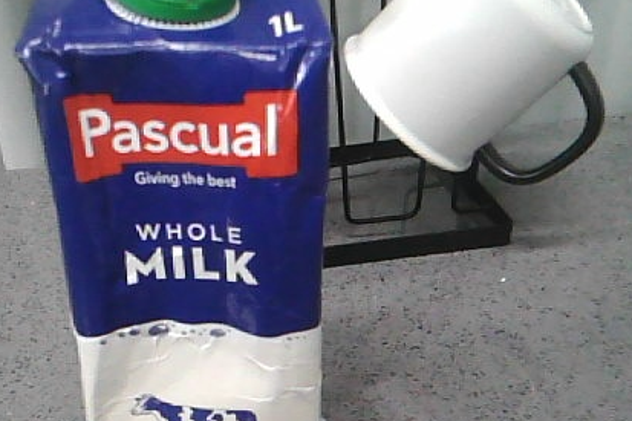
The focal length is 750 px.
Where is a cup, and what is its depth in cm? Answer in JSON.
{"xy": [452, 63], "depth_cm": 34.7}
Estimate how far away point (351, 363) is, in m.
0.366
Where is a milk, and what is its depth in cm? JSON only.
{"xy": [185, 132], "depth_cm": 17.8}
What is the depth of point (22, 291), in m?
0.434
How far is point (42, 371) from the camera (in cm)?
37.7
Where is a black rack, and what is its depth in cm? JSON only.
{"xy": [482, 224], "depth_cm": 44.7}
